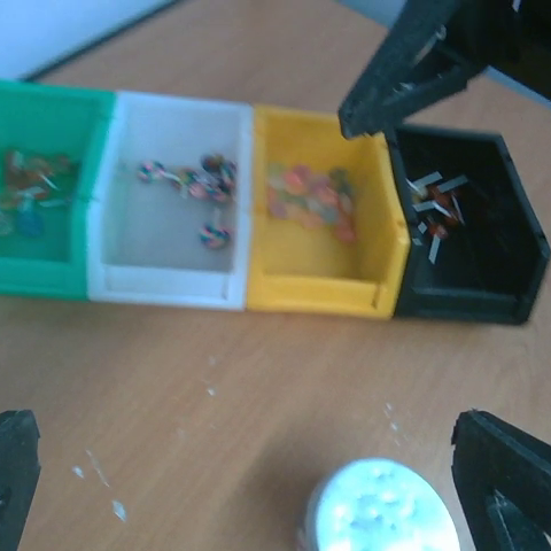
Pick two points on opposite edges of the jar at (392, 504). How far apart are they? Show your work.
Real size ≈ 7.9 cm
Edge pixels: (308, 504), (444, 504)
Apparent size = 444 − 308 = 136 px
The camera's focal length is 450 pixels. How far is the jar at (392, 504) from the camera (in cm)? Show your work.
Distance from the camera = focal length × real size / apparent size = 450 × 7.9 / 136 = 26.1 cm
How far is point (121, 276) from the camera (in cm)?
34.0
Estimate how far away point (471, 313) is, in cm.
37.1
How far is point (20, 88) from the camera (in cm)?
38.6
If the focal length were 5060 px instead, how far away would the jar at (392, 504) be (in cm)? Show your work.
Distance from the camera = focal length × real size / apparent size = 5060 × 7.9 / 136 = 293.9 cm
